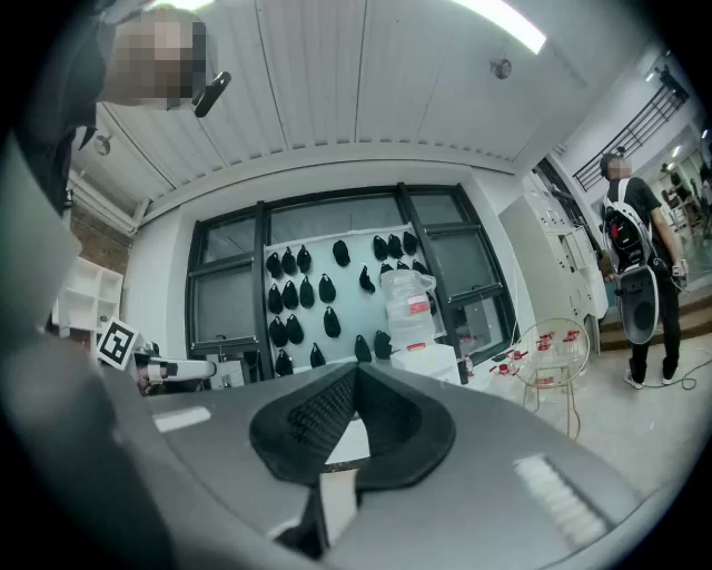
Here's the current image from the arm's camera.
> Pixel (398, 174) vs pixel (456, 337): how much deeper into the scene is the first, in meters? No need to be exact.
~0.4 m.
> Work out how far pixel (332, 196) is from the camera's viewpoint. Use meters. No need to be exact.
~1.9 m.
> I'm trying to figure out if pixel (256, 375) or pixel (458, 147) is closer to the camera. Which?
Pixel (256, 375).
